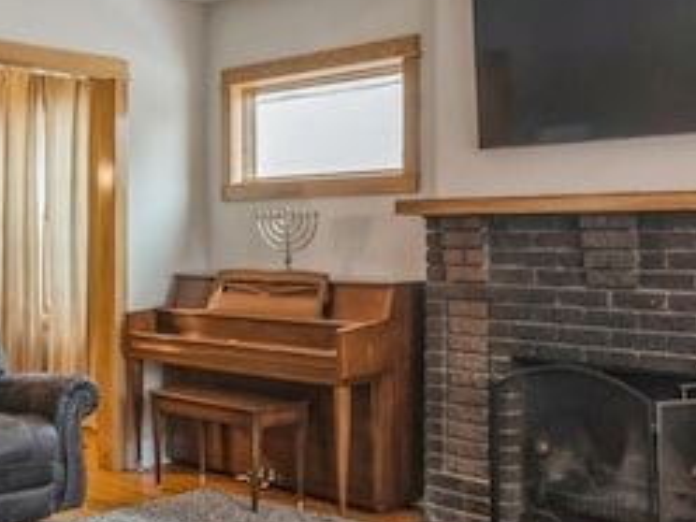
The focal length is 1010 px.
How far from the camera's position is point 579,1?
4.04 m

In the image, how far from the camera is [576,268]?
4.12m

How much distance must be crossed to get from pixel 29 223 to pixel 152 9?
180 cm

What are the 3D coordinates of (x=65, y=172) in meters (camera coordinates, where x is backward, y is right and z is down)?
(-6.31, -1.80, -0.56)

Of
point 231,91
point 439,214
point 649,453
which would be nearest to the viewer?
point 649,453

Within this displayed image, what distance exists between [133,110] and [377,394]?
2.09 m

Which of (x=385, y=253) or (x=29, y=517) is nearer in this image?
(x=29, y=517)

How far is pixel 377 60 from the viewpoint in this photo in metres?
4.99

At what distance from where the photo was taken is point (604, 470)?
4000 mm

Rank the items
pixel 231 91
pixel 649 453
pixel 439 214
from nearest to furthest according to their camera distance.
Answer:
pixel 649 453, pixel 439 214, pixel 231 91

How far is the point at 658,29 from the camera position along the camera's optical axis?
12.6 feet

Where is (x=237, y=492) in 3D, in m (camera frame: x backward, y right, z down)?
(-4.94, -0.55, 1.14)

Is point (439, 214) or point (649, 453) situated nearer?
point (649, 453)

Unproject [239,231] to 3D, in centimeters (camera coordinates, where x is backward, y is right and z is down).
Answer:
(-561, -61, -16)

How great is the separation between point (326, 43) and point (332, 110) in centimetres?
35

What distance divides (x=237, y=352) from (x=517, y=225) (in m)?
1.42

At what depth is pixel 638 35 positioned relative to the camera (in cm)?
388

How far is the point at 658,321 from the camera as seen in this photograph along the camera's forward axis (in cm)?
389

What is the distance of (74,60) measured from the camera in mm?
5073

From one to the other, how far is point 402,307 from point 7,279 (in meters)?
3.25

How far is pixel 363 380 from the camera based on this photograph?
4495mm

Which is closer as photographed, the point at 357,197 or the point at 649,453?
the point at 649,453

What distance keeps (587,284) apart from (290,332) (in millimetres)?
1393
